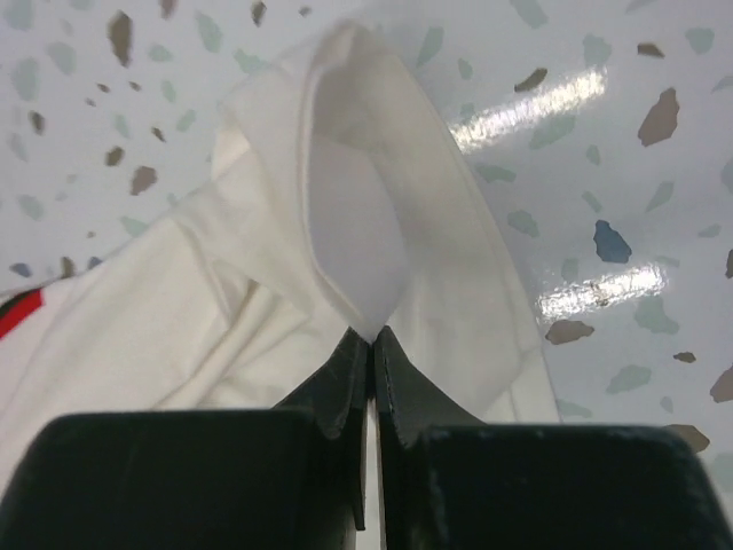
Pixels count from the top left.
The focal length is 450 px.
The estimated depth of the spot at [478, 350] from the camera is 21 cm.
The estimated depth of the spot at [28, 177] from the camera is 26 cm.
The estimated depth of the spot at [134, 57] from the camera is 23 cm.
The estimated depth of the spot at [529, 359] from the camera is 21 cm.
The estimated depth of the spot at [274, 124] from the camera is 19 cm.
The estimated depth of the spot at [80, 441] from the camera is 3 cm.
